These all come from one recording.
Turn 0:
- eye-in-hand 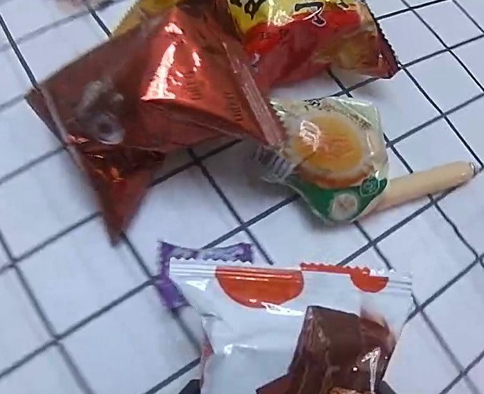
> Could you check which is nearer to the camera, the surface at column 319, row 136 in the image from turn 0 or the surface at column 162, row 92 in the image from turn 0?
surface at column 162, row 92 in the image from turn 0
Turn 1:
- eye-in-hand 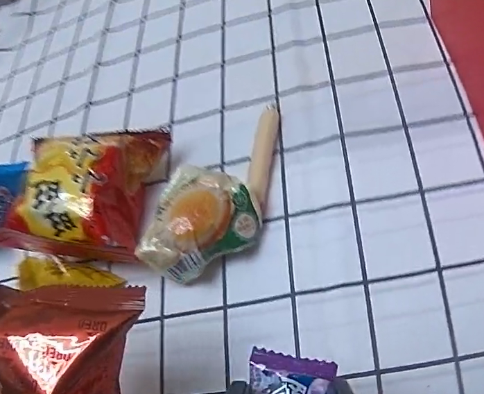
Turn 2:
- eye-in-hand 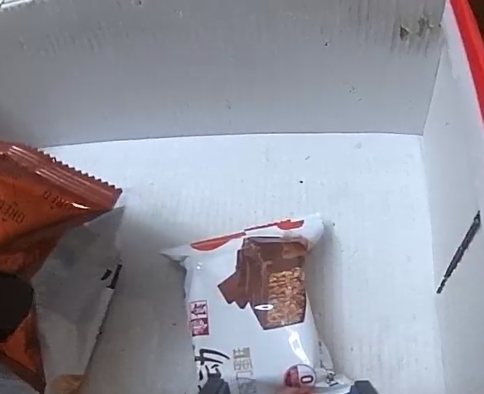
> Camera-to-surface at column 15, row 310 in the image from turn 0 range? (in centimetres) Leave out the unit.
19.2
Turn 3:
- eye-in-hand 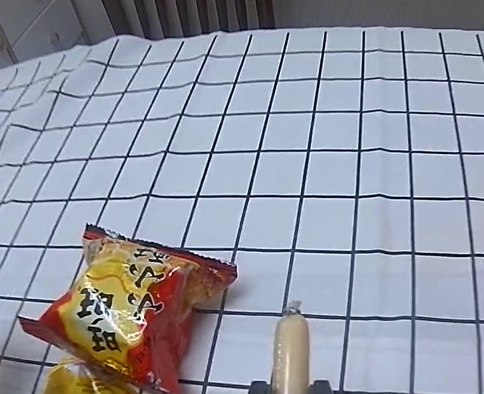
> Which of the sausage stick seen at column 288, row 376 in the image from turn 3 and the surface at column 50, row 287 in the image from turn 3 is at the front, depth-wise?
sausage stick seen at column 288, row 376 in the image from turn 3
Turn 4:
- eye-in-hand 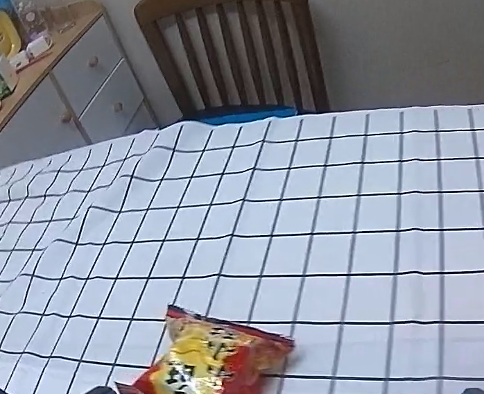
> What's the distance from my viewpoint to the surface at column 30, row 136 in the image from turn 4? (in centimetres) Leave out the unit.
93.9
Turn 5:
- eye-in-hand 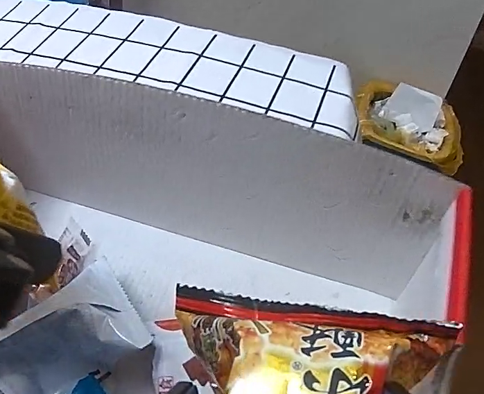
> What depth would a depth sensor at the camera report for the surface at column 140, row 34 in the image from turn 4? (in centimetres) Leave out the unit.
127.6
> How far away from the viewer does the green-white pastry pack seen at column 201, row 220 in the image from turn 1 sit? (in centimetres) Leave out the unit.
26.8
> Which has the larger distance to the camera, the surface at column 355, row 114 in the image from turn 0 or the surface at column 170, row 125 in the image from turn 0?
surface at column 355, row 114 in the image from turn 0
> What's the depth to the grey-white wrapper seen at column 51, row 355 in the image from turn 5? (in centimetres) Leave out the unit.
23.4
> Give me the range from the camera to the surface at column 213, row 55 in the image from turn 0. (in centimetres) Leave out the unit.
19.7
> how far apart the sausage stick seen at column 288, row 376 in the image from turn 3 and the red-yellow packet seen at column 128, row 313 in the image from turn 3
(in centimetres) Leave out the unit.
14.4
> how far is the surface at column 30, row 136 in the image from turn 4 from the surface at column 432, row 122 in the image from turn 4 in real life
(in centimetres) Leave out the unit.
73.8
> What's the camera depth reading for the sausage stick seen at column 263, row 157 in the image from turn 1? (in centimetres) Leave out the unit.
30.6
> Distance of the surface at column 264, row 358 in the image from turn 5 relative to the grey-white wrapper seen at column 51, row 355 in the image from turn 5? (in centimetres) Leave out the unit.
14.9
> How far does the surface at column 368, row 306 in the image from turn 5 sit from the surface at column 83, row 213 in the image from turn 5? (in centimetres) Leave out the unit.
18.9
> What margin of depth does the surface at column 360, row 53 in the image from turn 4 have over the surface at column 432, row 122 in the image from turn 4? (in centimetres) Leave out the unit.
67.9
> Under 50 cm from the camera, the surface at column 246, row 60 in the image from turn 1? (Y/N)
Y
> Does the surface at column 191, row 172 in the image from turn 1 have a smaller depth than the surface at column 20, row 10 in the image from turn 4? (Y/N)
Y
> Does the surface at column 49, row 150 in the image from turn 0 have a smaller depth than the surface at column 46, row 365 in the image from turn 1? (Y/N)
N
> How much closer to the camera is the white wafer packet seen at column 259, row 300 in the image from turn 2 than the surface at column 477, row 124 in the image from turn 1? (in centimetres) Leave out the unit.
7.2
